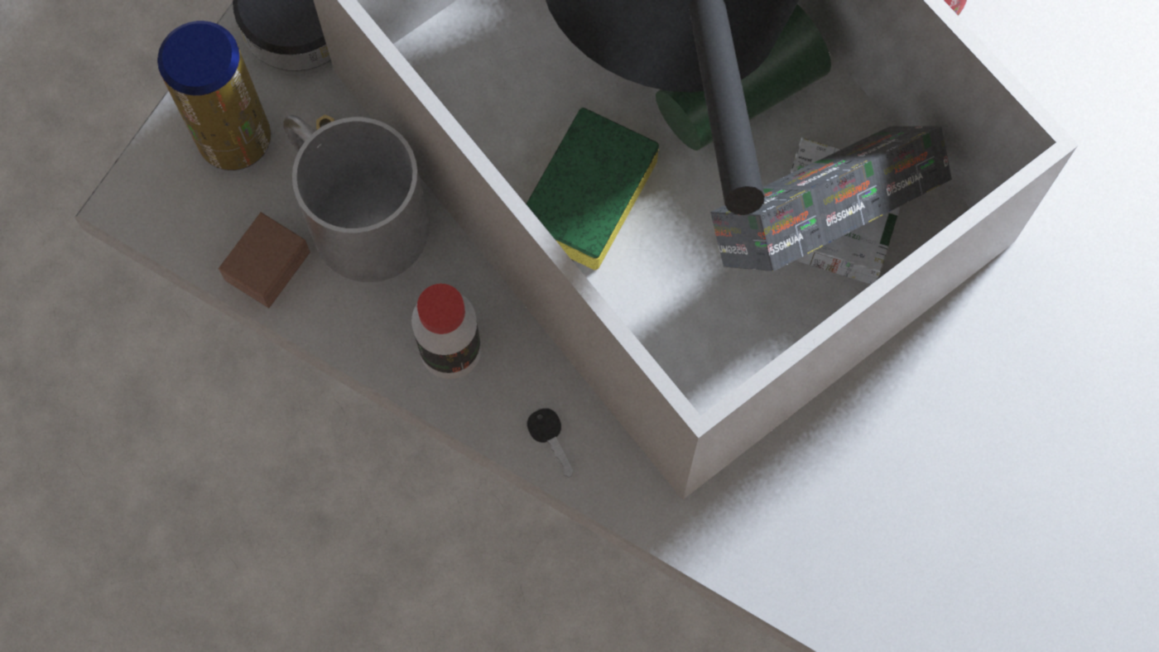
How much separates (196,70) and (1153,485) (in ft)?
2.262

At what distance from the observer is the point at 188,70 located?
45.94 inches

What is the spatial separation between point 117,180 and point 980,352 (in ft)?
2.022

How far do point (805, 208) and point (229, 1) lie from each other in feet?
4.040

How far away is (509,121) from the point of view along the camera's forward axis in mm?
1299

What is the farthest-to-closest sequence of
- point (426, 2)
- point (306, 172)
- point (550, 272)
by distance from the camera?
point (426, 2), point (306, 172), point (550, 272)

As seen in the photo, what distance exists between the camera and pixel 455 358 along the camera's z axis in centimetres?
120.1

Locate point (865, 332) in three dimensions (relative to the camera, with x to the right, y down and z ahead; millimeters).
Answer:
(182, 4, 1153)

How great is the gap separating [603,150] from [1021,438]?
1.136ft

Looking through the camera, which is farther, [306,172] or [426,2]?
[426,2]

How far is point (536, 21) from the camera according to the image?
1323 mm

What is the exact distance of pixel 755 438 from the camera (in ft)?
3.978

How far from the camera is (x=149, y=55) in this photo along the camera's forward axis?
216.4 cm

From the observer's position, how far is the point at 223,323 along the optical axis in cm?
206.3

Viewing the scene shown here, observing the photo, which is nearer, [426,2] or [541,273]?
[541,273]

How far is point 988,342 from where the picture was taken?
1.252m

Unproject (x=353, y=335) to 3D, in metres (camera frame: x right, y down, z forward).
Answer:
(-0.156, 0.007, 1.253)

